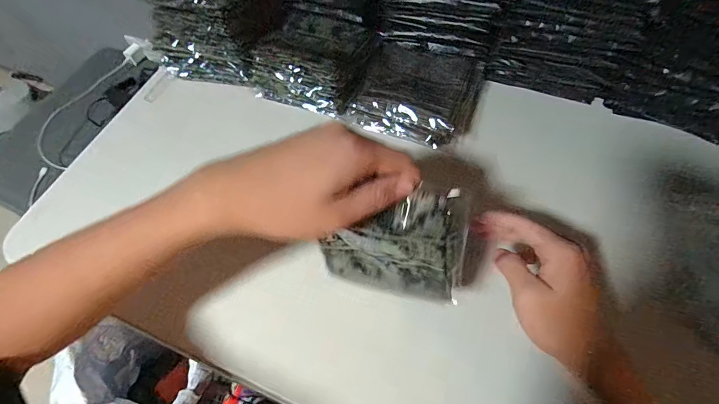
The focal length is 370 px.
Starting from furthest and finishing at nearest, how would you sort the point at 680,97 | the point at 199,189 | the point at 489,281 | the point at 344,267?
the point at 680,97
the point at 489,281
the point at 344,267
the point at 199,189

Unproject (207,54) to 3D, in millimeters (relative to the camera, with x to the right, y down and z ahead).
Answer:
(-197, -192, 479)

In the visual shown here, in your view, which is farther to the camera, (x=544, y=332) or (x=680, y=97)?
(x=680, y=97)

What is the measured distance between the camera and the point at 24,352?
0.265m

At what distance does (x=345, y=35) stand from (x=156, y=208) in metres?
0.352

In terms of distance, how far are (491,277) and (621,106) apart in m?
0.297

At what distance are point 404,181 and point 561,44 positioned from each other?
31.4cm

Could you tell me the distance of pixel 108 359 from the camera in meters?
0.818

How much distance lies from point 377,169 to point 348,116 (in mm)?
255

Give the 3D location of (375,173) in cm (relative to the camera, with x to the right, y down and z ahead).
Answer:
(1.1, -2.0, 25.2)

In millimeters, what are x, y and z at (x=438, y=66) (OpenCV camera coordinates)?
(108, -186, 506)

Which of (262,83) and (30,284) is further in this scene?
(262,83)

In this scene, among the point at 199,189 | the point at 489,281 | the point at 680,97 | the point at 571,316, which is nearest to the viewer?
the point at 199,189

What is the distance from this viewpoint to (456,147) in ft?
1.573

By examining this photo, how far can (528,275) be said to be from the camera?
0.994 feet

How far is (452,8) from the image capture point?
459 millimetres

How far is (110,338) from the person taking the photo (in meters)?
0.813

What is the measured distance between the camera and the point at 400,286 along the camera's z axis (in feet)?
1.056

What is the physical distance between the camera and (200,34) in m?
0.463

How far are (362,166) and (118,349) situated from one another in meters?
0.888

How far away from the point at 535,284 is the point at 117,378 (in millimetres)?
1007

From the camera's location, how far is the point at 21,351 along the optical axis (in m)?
0.263

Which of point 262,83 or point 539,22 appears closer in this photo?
point 539,22
